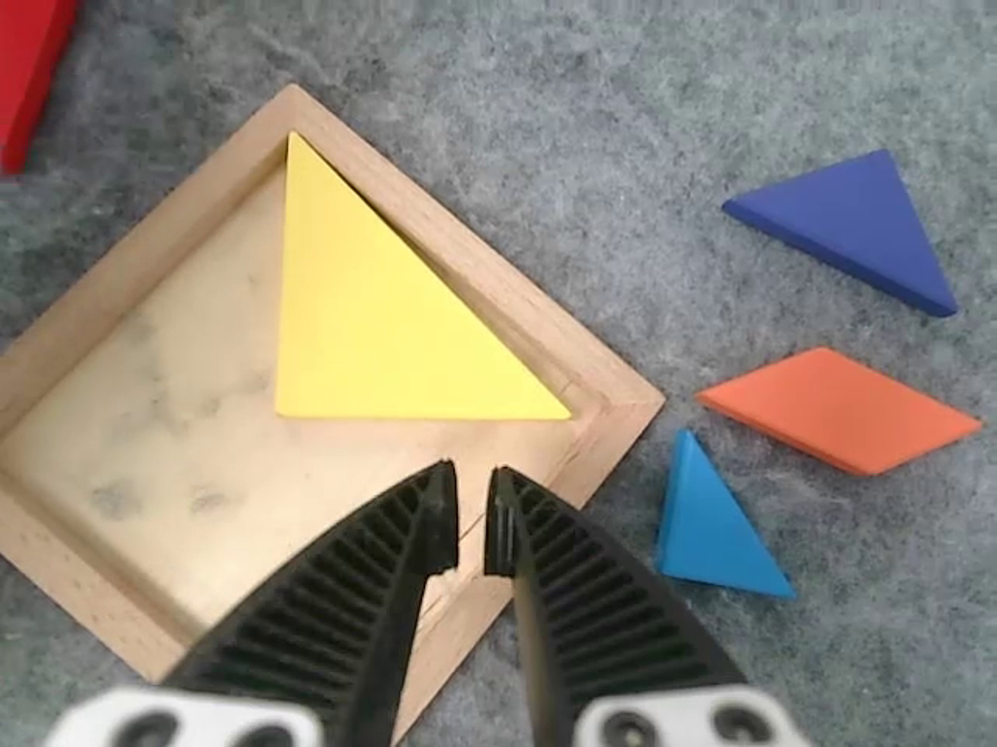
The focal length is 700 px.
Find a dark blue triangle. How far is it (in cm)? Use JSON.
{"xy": [848, 226], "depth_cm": 18.5}
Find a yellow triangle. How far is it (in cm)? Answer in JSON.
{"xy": [374, 312], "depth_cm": 16.5}
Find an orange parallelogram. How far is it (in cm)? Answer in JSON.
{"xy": [841, 410], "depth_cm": 17.5}
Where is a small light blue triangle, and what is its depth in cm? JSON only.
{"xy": [711, 529], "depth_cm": 16.7}
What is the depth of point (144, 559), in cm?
15.8
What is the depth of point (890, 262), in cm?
18.5
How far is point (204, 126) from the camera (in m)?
0.18
